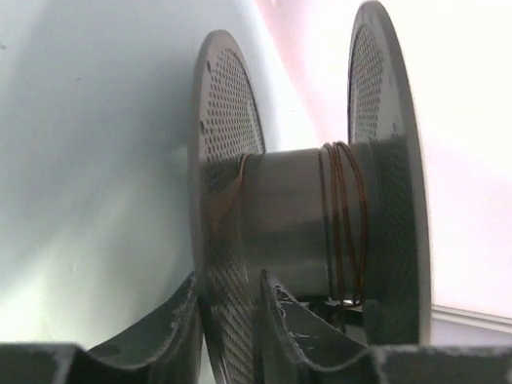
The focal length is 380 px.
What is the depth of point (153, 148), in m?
0.188
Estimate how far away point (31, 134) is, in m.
0.134
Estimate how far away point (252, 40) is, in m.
0.257
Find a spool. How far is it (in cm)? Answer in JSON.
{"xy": [265, 208], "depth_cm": 16.1}
